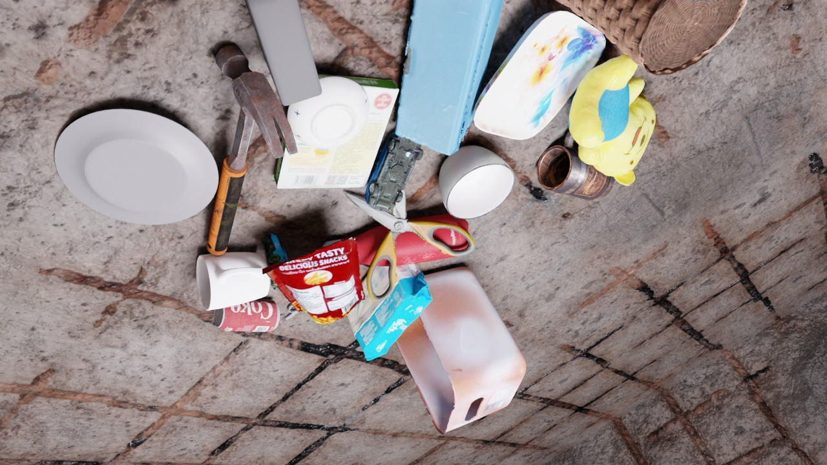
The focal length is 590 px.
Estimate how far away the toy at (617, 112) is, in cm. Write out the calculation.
Opposite edges: (625, 54), (625, 186)
Physical span ≈ 20.1 cm
Span in pixels = 186 − 54 = 132 px
Depth = focal length × physical span ÷ span in pixels = 590 × 20.1 ÷ 132 = 89.8 cm
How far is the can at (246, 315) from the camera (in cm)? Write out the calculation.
Opposite edges: (213, 315), (280, 315)
Physical span ≈ 10.9 cm
Span in pixels = 280 − 213 = 67 px
Depth = focal length × physical span ÷ span in pixels = 590 × 10.9 ÷ 67 = 96.0 cm
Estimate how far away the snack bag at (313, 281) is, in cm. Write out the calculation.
Opposite edges: (262, 273), (355, 241)
Physical span ≈ 15.1 cm
Span in pixels = √((355 − 262)² + (273 − 241)²) = 98 px
Depth = focal length × physical span ÷ span in pixels = 590 × 15.1 ÷ 98 = 90.9 cm
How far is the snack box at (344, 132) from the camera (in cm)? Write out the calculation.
Opposite edges: (277, 187), (392, 80)
Physical span ≈ 20.6 cm
Span in pixels = √((392 − 277)² + (187 − 80)²) = 157 px
Depth = focal length × physical span ÷ span in pixels = 590 × 20.6 ÷ 157 = 77.4 cm
